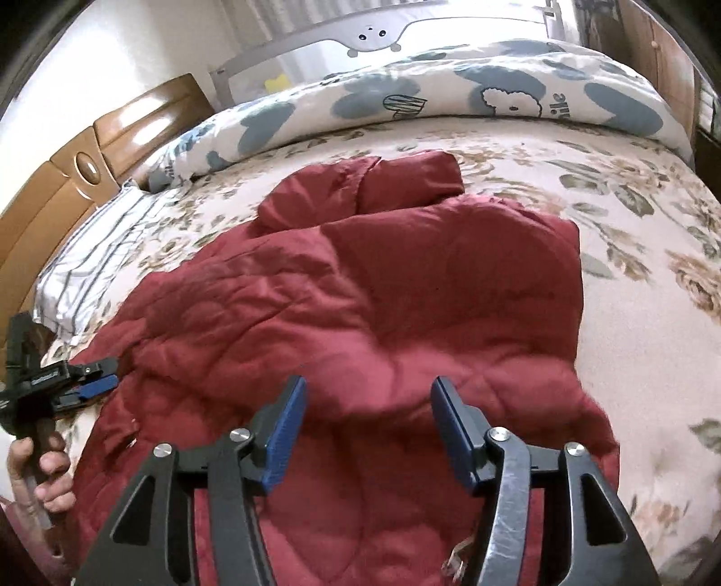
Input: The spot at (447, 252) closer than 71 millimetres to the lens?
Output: Nope
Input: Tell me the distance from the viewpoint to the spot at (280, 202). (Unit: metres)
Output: 0.310 metres
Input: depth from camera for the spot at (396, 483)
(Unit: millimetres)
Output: 124 millimetres
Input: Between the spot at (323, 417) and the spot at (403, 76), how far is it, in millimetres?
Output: 744 millimetres
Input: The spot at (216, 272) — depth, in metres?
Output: 0.221 metres
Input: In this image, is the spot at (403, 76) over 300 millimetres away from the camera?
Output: Yep
